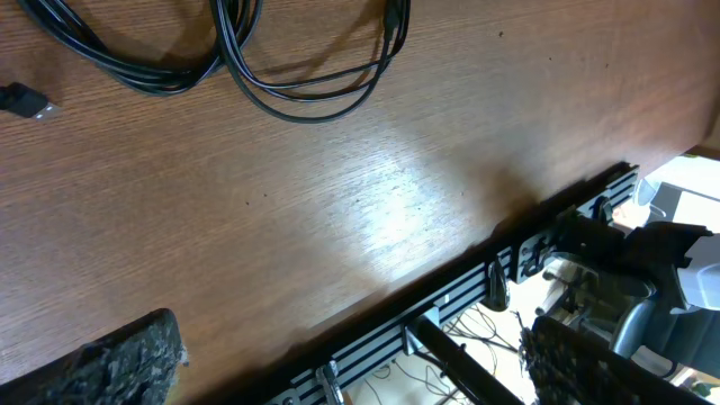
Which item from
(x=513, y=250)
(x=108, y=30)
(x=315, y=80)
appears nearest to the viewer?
(x=108, y=30)

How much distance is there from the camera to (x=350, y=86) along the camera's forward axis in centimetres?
27.6

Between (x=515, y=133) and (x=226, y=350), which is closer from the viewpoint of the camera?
(x=226, y=350)

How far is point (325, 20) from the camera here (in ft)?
0.813

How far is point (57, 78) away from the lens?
18.6 cm

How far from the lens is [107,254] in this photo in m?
0.227

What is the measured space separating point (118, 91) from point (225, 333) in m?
0.193

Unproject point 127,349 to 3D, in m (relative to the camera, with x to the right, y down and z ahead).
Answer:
(-0.047, 0.030, 0.073)

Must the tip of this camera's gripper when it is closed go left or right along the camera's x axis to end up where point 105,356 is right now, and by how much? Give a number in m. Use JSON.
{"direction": "left", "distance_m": 0.046}

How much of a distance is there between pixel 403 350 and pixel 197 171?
291mm

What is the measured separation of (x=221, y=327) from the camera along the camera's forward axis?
29.0 centimetres

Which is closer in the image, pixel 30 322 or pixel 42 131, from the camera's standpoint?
pixel 42 131

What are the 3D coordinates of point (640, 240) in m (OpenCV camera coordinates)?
(0.311, 0.041, 0.402)

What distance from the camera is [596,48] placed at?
42.8 cm

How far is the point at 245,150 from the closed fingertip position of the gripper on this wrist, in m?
0.187

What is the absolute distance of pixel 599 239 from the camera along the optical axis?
0.440m

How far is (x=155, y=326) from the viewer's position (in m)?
0.083

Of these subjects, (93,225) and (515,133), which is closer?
(93,225)

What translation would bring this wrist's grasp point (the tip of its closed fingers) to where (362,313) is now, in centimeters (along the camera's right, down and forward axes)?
(0.3, 7.9, 27.8)

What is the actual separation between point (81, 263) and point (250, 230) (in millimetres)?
104

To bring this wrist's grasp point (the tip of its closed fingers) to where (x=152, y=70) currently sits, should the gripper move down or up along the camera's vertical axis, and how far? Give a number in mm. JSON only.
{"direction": "up", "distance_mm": 107}

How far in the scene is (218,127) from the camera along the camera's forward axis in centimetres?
23.6

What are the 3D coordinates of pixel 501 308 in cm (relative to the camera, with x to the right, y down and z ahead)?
(17.5, 13.2, 45.5)

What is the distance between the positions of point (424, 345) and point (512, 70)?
295mm

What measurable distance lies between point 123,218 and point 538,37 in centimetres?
39.8

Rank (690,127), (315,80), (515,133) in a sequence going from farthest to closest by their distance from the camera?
(690,127) > (515,133) > (315,80)

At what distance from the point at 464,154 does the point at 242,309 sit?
9.97 inches
